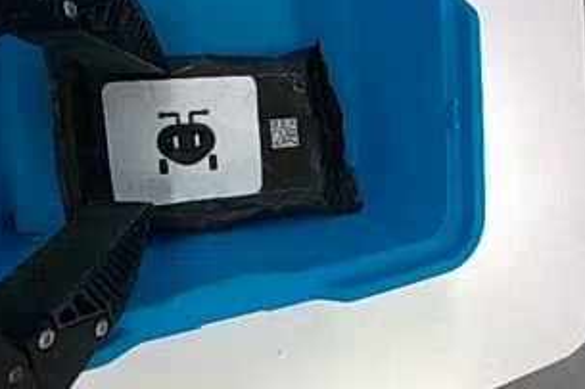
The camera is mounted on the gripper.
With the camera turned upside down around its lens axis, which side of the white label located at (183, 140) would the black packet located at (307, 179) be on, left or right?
left
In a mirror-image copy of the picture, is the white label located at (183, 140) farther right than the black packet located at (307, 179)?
yes
